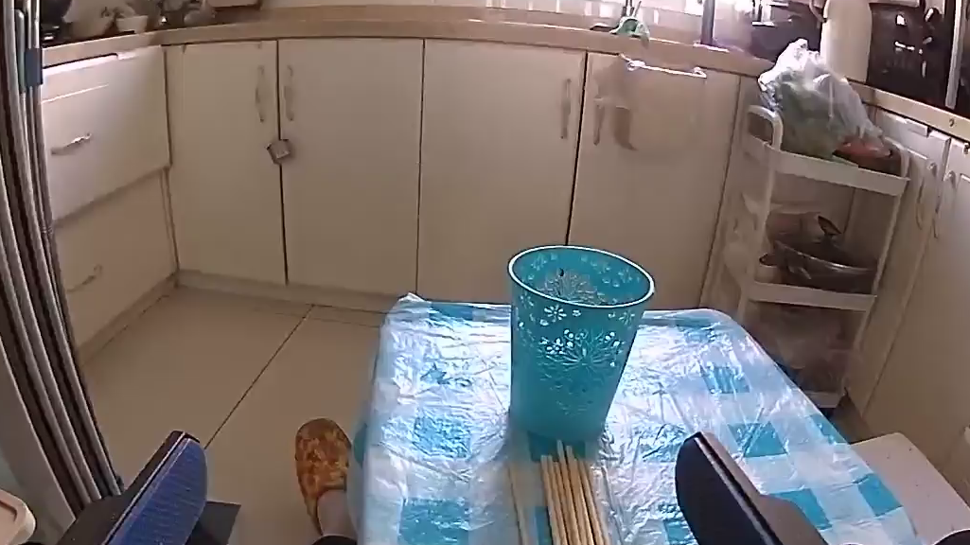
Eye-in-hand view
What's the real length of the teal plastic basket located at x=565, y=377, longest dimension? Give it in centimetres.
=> 19.6 cm
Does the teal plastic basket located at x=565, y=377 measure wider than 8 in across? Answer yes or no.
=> no
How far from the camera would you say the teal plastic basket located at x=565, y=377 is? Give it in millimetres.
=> 510 mm
